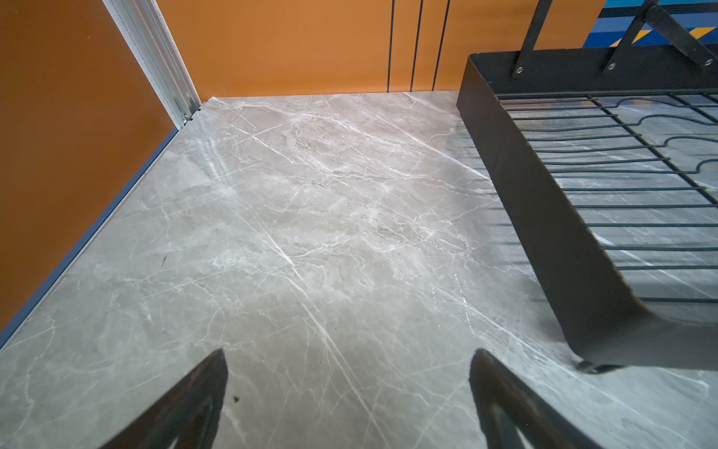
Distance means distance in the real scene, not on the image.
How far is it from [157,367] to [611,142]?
44.9 centimetres

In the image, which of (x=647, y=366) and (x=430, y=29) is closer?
(x=647, y=366)

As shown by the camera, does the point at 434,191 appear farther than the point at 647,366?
Yes

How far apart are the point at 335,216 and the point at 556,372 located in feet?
0.590

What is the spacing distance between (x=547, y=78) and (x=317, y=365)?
36.2 cm

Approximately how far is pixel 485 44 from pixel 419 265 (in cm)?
35.0

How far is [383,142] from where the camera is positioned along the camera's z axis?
300 mm

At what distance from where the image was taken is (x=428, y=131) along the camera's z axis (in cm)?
31.2

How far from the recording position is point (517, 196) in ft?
0.610

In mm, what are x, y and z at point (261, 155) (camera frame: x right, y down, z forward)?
(-115, -75, 290)

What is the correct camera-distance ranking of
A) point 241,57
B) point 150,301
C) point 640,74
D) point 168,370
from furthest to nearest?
point 241,57 > point 640,74 > point 150,301 > point 168,370

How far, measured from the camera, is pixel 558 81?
293mm

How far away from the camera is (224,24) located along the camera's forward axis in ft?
1.133

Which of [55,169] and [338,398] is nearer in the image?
[338,398]

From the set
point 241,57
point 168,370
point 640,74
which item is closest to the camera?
point 168,370

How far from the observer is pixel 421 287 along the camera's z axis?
18.6cm

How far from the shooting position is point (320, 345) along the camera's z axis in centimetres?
16.3

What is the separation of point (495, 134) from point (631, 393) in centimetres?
17.7

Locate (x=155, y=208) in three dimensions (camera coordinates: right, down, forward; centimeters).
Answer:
(-20.3, -1.5, 24.3)

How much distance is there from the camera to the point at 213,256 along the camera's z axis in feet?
0.676

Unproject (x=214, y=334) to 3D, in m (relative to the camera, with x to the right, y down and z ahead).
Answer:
(-0.098, 0.069, 0.168)

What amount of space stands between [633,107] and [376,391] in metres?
0.413

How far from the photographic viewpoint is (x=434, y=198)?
241 mm
